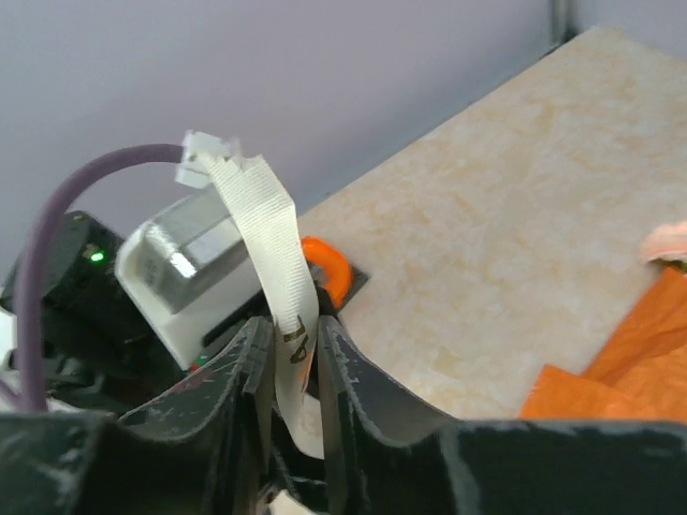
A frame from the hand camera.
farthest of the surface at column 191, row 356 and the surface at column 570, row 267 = the surface at column 570, row 267
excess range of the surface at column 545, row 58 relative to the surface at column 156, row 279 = 55.5 cm
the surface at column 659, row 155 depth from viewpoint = 55.4 cm
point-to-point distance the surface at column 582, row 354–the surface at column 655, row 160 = 25.2 cm
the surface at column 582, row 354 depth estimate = 46.7 cm
